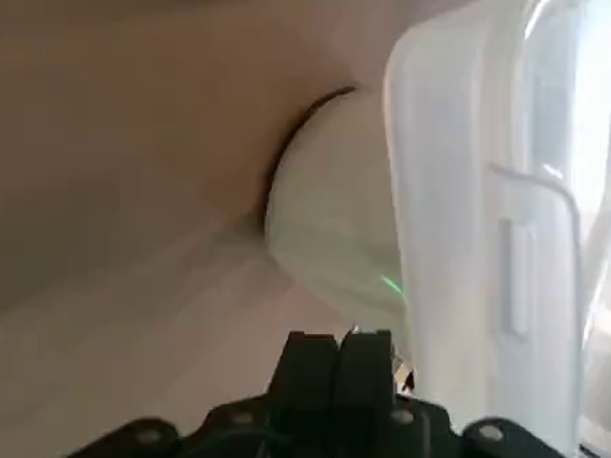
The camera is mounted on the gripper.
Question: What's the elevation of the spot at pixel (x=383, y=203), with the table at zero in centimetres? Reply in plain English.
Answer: Its height is 6.9 cm.

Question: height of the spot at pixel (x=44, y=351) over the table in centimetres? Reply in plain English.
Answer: It's 0.0 cm up.

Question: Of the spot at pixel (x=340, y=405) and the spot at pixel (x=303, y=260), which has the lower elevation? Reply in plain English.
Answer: It's the spot at pixel (x=303, y=260).

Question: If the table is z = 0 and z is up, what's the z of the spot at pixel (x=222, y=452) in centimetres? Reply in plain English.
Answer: Its height is 11.5 cm.

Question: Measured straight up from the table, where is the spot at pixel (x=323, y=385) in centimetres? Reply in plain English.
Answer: Its height is 11.9 cm.

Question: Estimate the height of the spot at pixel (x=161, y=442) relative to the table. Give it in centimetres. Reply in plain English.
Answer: Its height is 10.4 cm.

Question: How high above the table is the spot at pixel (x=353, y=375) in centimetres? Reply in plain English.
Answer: It's 12.3 cm up.

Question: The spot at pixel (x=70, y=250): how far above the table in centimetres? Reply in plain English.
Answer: Its height is 0.0 cm.

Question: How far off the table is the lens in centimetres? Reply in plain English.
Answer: It's 14.0 cm up.

